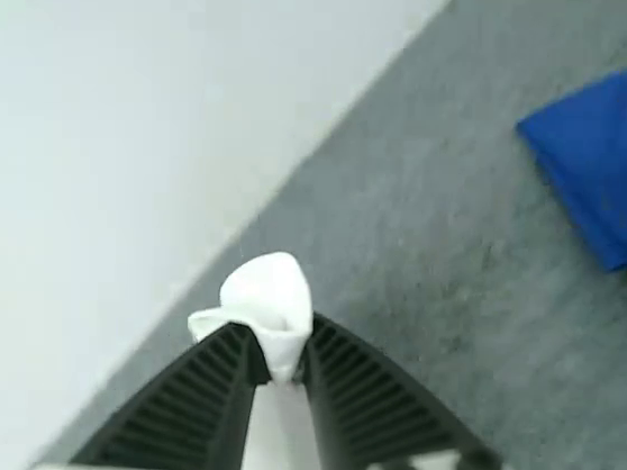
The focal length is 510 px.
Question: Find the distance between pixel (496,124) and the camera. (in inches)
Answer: Roughly 21.0 inches from the viewpoint.

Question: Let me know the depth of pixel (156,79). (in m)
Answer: 0.468 metres or so.

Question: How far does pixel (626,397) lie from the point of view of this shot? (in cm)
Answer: About 34.5 centimetres from the camera.

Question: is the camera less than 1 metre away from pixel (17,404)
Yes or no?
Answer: Yes.

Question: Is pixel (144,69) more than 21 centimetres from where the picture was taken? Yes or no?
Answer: Yes.

